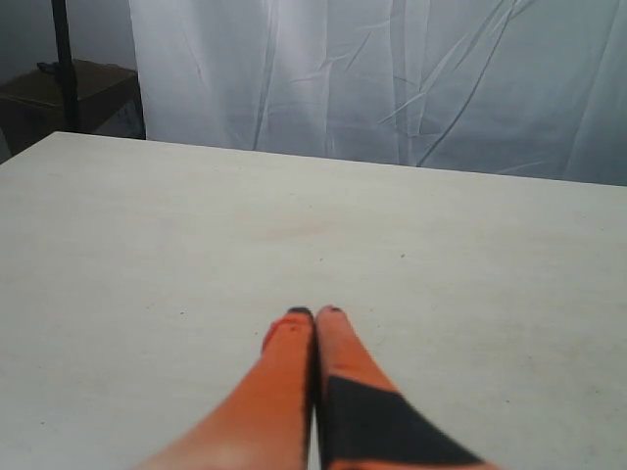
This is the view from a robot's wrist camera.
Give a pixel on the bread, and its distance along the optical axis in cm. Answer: Bread not found
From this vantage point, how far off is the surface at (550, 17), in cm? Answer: 71.7
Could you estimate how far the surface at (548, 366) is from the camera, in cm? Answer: 38.0
